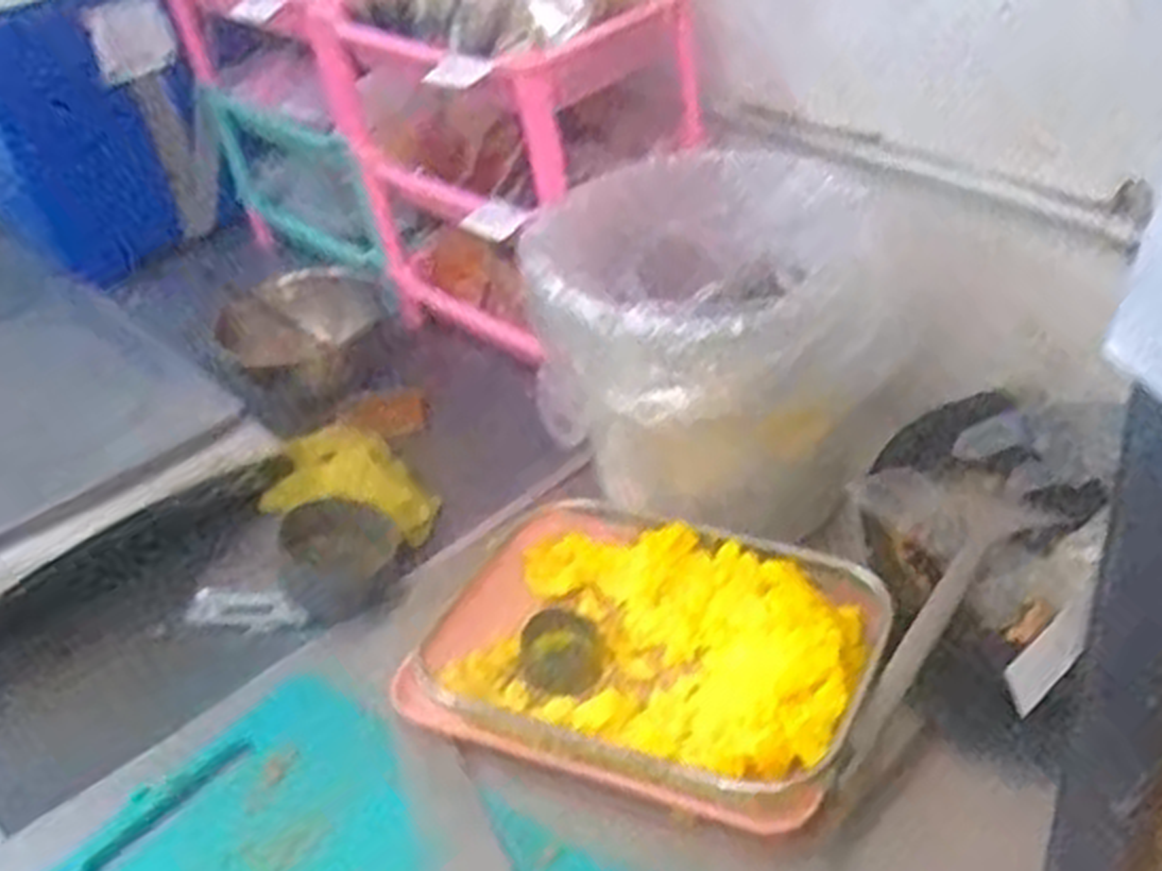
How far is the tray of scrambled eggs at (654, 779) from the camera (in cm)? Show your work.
Edge pixels: (456, 595), (855, 723)
Physical size ≈ 28.7 cm
Apparent size = sqrt((855 - 456)^2 + (723 - 595)^2) = 419 px
Focal length ≈ 1200 px
Distance = focal length * physical size / apparent size = 1200 * 28.7 / 419 = 82.2 cm
